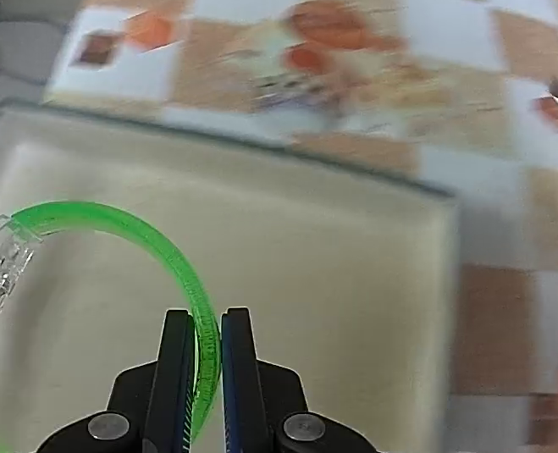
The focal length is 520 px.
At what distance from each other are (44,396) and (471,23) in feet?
1.072

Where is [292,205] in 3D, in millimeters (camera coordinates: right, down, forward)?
(6, -10, 242)

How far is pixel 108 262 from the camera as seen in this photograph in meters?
0.219

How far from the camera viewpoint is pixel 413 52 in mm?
296

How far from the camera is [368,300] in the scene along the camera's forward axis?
0.230 meters

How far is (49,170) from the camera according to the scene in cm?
23.3

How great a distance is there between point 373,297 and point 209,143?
0.325 feet

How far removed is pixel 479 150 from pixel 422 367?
0.132 metres

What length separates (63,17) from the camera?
971 mm

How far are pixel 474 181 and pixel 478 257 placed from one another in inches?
1.68

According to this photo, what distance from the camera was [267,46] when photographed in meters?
0.282

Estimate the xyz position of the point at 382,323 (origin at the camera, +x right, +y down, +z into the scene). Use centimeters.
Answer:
(4.6, 4.3, 22.7)

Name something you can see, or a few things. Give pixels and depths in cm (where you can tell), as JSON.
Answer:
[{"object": "green translucent bracelet", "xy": [110, 217]}, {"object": "beige tray", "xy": [288, 221], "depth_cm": 23.9}]

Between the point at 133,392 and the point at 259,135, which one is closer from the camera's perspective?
the point at 133,392

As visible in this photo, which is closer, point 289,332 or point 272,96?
point 289,332

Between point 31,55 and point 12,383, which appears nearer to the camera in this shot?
point 12,383

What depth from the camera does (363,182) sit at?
8.86 inches

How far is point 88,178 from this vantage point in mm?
234
